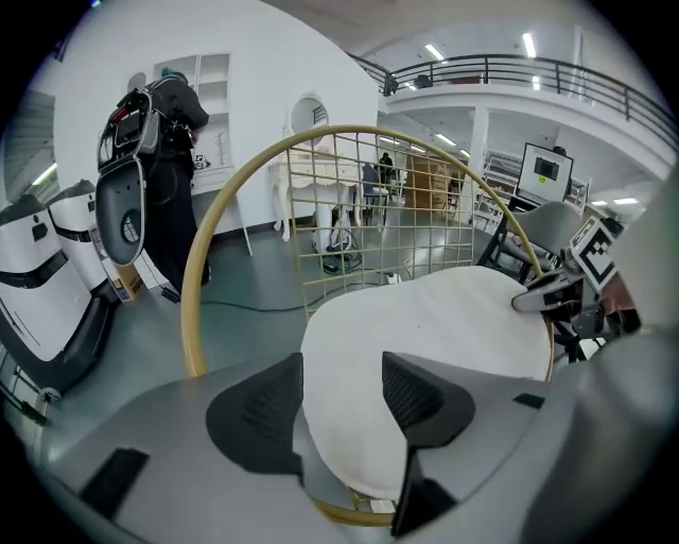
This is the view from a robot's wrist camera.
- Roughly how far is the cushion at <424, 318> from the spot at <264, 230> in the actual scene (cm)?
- about 187.9 cm
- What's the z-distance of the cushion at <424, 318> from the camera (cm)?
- about 23.0 cm
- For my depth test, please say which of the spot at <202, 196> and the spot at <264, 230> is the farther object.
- the spot at <264, 230>
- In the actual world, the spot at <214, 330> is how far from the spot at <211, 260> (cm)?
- about 83.1 cm
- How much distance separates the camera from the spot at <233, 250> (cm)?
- about 131.1 cm
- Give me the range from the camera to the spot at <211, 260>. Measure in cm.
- about 115.7 cm
